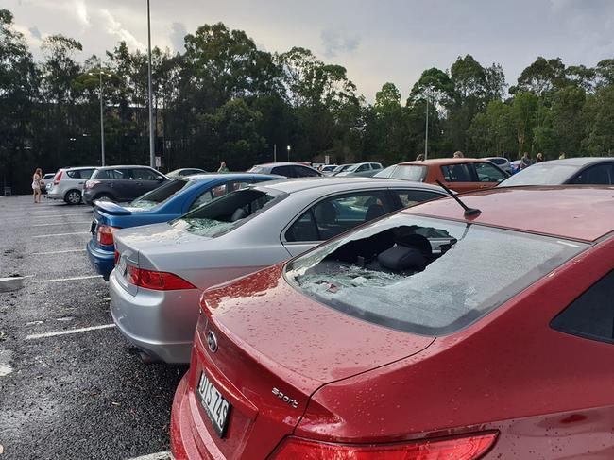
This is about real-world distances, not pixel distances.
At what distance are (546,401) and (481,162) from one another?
10.8 m

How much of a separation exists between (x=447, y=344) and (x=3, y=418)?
3.23 meters

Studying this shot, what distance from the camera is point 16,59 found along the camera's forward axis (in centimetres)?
4222

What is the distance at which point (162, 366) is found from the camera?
4.29 m

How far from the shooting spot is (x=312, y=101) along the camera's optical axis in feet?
244

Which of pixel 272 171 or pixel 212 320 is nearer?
pixel 212 320

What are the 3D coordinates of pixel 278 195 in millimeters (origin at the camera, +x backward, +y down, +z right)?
(-4277, -294, -243)

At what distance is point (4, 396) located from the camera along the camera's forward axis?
3.72 metres

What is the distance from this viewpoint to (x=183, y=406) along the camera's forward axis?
217 cm

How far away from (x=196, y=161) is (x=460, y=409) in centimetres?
5180

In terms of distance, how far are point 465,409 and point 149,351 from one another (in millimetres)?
2534

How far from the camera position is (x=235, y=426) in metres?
1.63

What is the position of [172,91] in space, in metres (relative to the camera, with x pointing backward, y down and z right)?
(-50.69, -13.85, -13.43)

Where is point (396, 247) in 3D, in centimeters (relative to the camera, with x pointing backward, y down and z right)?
(-254, 9, 45)

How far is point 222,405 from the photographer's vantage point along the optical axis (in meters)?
1.75

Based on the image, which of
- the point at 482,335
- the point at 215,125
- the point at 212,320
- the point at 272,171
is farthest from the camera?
the point at 215,125

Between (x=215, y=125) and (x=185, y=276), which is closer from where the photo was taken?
(x=185, y=276)

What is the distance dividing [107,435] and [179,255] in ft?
3.99

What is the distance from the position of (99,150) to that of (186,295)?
47771mm

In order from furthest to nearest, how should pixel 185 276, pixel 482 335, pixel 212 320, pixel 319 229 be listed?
pixel 319 229, pixel 185 276, pixel 212 320, pixel 482 335

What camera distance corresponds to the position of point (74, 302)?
6.20 metres

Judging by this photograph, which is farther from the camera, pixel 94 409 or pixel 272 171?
pixel 272 171

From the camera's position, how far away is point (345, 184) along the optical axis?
4.43 metres
